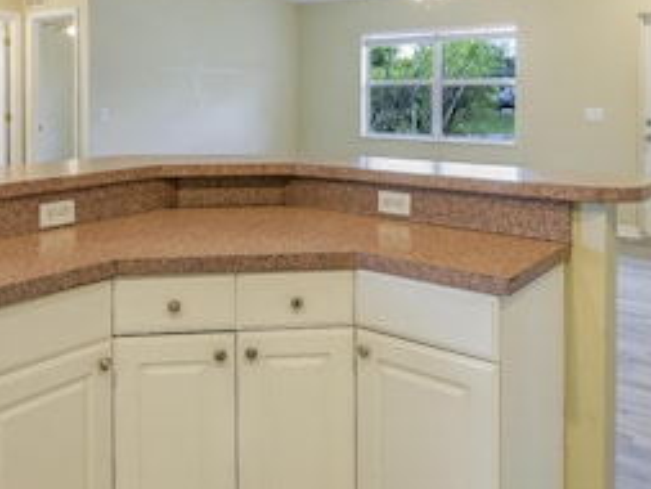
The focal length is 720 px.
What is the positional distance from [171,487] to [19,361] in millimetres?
513

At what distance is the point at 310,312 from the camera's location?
1.76m

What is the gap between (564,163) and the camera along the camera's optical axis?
21.3 ft

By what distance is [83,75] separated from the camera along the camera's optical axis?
5886mm

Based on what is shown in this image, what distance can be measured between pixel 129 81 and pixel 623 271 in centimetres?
425

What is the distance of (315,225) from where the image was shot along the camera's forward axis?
208 cm

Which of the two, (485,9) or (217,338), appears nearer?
(217,338)

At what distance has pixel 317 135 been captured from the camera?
796 cm

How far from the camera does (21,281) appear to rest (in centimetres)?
145

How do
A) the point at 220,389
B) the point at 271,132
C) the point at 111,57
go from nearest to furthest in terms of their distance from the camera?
the point at 220,389 → the point at 111,57 → the point at 271,132

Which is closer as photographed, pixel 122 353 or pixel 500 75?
pixel 122 353

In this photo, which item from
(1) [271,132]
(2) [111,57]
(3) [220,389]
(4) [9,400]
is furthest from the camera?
(1) [271,132]

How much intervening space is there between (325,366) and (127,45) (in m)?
5.13

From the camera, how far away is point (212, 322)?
68.0 inches

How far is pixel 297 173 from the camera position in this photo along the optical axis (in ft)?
7.80

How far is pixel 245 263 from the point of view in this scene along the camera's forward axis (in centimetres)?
171

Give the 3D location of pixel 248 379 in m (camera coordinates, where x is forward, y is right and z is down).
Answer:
(1.77, -0.19, 0.31)

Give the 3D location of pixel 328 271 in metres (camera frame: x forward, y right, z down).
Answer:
(1.74, 0.00, 0.05)

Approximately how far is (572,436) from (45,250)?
4.63 ft

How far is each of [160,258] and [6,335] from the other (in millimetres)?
368

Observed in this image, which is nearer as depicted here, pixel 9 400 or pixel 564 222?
pixel 9 400

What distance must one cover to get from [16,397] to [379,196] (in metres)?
1.18

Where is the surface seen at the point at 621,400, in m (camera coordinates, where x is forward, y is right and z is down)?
(3.15, 1.20, 0.61)
